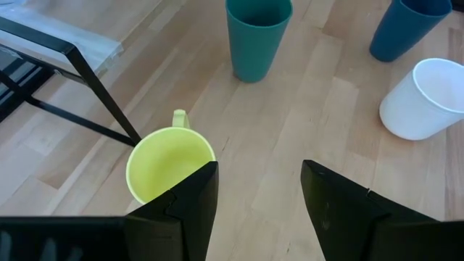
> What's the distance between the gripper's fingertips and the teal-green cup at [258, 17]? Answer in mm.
307 mm.
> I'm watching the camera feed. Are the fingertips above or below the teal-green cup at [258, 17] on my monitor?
In the frame, the fingertips are below the teal-green cup at [258, 17].
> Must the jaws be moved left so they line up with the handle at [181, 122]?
yes
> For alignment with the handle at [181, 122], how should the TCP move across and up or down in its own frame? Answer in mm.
It's 70 mm left and 24 mm down in the gripper's frame.
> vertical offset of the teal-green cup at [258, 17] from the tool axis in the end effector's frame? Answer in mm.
Go 98 mm up.
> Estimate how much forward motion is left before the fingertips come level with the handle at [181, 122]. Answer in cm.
15.6 cm or so.
